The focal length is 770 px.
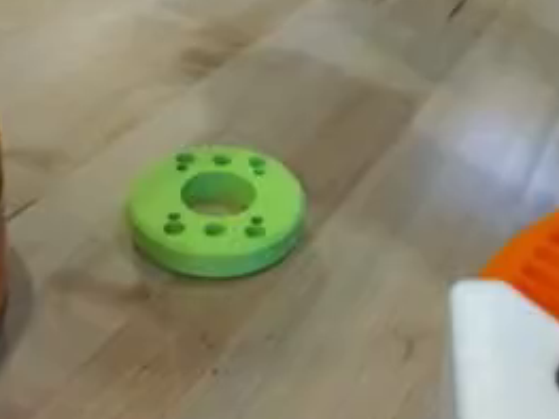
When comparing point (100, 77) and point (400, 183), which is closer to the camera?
point (400, 183)

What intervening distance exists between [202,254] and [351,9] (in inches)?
13.16

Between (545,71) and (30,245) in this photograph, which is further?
(545,71)

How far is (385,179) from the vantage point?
0.46 metres

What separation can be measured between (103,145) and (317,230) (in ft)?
0.46

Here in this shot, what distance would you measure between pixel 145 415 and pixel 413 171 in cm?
22.2

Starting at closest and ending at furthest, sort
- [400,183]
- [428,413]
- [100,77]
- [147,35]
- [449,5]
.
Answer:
1. [428,413]
2. [400,183]
3. [100,77]
4. [147,35]
5. [449,5]

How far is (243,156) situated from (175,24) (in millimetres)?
200

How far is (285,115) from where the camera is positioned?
0.51 meters

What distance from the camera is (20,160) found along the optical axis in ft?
1.50

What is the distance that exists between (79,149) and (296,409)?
0.21 metres

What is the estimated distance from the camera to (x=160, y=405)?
33.3 centimetres

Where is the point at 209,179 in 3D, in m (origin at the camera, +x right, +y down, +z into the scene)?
(-0.036, -0.016, 0.423)

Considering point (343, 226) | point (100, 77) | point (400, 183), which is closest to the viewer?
point (343, 226)

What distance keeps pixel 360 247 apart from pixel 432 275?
42 millimetres

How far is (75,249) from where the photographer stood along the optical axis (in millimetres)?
403

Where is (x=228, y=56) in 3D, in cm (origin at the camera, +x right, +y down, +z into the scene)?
(-3.5, -10.9, 56.2)

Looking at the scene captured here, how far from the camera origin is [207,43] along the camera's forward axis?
22.57 inches

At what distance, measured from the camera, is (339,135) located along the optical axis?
1.621 feet

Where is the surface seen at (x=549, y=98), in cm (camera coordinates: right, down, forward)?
(19.9, -8.2, 54.9)

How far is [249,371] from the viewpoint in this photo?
348mm

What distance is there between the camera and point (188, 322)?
36.9 cm

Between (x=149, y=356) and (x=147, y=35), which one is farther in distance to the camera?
(x=147, y=35)
